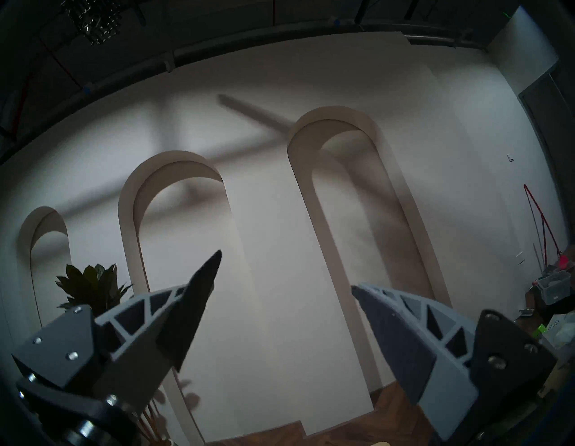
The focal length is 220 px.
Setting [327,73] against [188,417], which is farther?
[327,73]

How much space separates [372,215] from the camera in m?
1.714

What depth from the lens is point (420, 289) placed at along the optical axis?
63.56 inches

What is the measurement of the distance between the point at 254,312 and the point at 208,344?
1.332 ft

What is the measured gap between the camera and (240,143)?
5.158ft

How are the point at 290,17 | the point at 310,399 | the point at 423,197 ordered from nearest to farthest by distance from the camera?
the point at 310,399
the point at 423,197
the point at 290,17

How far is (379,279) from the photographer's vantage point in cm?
162.3

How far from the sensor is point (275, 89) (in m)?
1.676

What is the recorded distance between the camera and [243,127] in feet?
5.245

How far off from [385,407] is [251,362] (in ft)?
3.210

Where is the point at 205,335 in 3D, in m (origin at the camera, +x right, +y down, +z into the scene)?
(-0.570, 0.814, 1.508)

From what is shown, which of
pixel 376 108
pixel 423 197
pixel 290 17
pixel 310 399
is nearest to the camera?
pixel 310 399

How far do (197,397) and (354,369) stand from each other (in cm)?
115.4

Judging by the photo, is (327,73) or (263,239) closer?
(263,239)

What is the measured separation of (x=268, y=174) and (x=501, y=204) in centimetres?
198.9

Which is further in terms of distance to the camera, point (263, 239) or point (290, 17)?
point (290, 17)

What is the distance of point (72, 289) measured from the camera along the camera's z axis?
3.375ft

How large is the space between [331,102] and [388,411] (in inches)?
89.27

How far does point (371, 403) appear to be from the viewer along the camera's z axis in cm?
134.4

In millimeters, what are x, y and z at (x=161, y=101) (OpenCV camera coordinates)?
(-1001, -985, 1621)

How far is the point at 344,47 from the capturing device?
180.2 cm

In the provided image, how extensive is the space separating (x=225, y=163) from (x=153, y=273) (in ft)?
3.227

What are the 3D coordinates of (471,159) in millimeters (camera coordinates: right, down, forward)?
(1606, -544, 1637)
